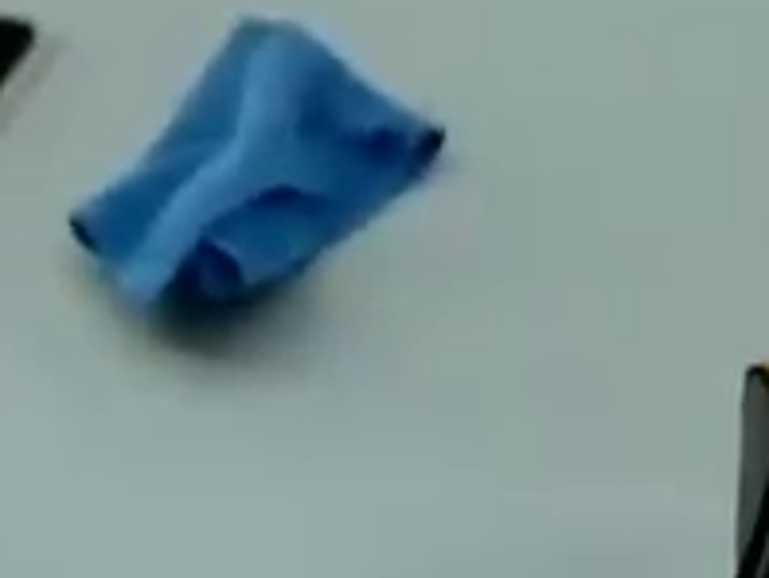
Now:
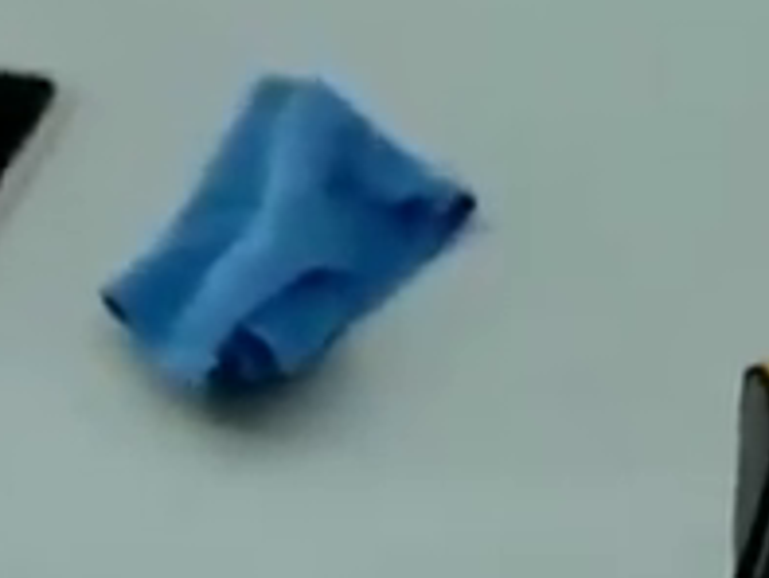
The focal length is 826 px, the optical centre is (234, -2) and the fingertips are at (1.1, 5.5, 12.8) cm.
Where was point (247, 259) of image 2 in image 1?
[215, 181]
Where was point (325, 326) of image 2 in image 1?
[295, 249]
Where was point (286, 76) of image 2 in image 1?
[265, 18]
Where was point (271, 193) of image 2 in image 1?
[243, 122]
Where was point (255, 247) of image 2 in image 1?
[224, 170]
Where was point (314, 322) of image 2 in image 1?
[281, 242]
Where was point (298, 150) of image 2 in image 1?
[272, 84]
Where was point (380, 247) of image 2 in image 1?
[351, 175]
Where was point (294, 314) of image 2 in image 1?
[260, 230]
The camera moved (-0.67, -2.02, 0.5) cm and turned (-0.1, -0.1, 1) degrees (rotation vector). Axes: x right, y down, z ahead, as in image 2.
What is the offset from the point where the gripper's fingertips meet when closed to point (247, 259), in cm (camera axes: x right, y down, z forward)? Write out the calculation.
Same point in image 1: (215, 181)
Lens distortion: too large to triangulate
Depth by eye ≈ 19.7 cm
Right of the camera ≈ 0.3 cm
Down from the camera ≈ 6.5 cm
Offset = (right, down, depth) - fingertips = (0.3, 6.5, 19.7) - (1.1, 5.5, 12.8) = (-0.8, 1.0, 6.9) cm
Would the fingertips close on that exact spot? no
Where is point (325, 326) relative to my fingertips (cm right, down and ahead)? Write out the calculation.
Same point in image 1: (295, 249)
Lens distortion: too large to triangulate
Depth by eye ≈ 18.5 cm
Right of the camera ≈ 2.2 cm
Down from the camera ≈ 7.8 cm
Offset = (right, down, depth) - fingertips = (2.2, 7.8, 18.5) - (1.1, 5.5, 12.8) = (1.1, 2.3, 5.7) cm
Would the fingertips close on that exact spot? no
